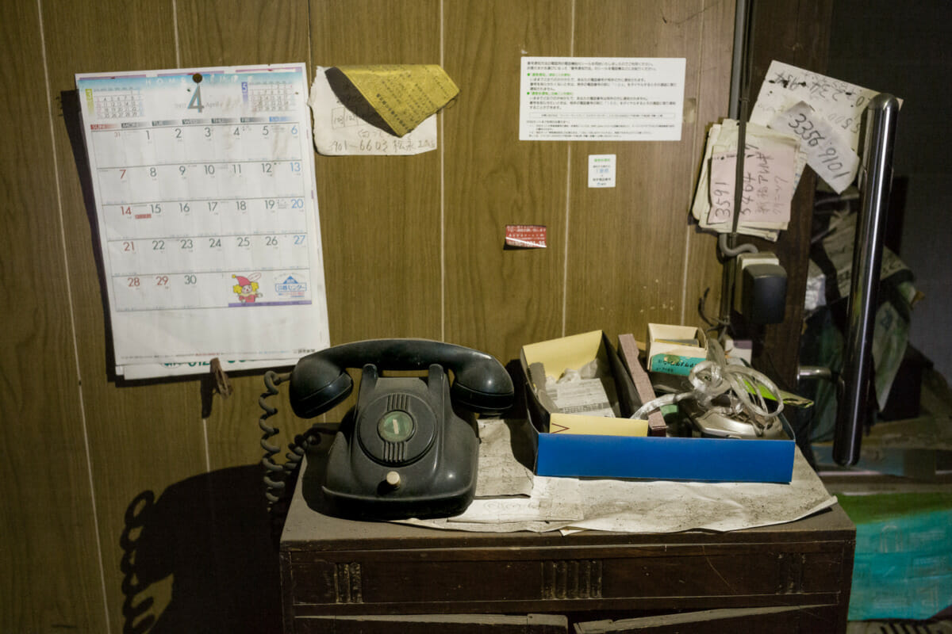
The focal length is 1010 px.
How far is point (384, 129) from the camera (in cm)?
121.9
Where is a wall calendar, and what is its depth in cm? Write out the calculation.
Pixel: (205, 215)
Endpoints: (182, 70), (228, 363)
Span in pixels = sqrt((228 - 182)^2 + (363 - 70)^2) = 297 px
Real span ≈ 36.6 cm
Depth = focal length * real span / span in pixels = 1010 * 36.6 / 297 = 124.5 cm
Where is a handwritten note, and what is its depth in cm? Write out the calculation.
Pixel: (814, 94)
Endpoints: (761, 86), (863, 110)
Span in pixels = sqrt((863 - 761)^2 + (110 - 86)^2) = 105 px
Real span ≈ 12.7 cm
Depth = focal length * real span / span in pixels = 1010 * 12.7 / 105 = 122.2 cm
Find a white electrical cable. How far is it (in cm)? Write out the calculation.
Pixel: (720, 384)
Endpoints: (631, 416), (776, 387)
Span in pixels = sqrt((776 - 631)^2 + (416 - 387)^2) = 148 px
Real span ≈ 16.0 cm
Depth = focal length * real span / span in pixels = 1010 * 16.0 / 148 = 109.2 cm
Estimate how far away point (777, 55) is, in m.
1.200
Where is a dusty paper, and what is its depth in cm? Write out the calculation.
Pixel: (646, 505)
Endpoints: (409, 520), (832, 497)
Span in pixels = sqrt((832 - 409)^2 + (520 - 497)^2) = 424 px
Real span ≈ 43.0 cm
Depth = focal length * real span / span in pixels = 1010 * 43.0 / 424 = 102.4 cm
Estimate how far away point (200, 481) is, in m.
1.326
